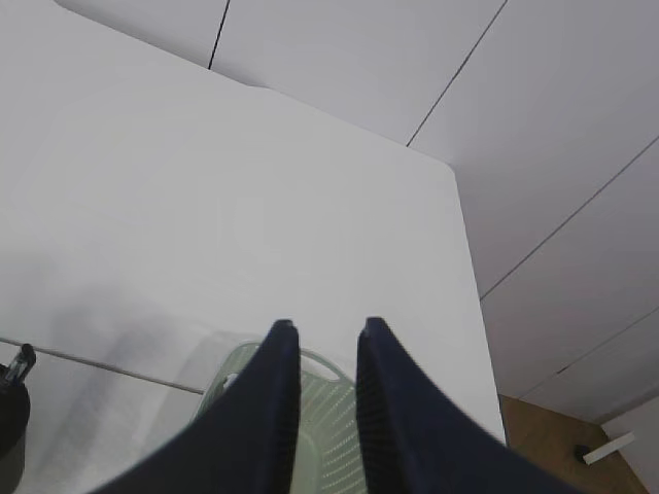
Only counting the approach direction, the pale green woven basket located at (327, 467) is forward of the fingertip plane by 25 cm.
In its own frame, the gripper should go toward the pale green woven basket located at (327, 467) by 0 cm to the right and 34 cm down.
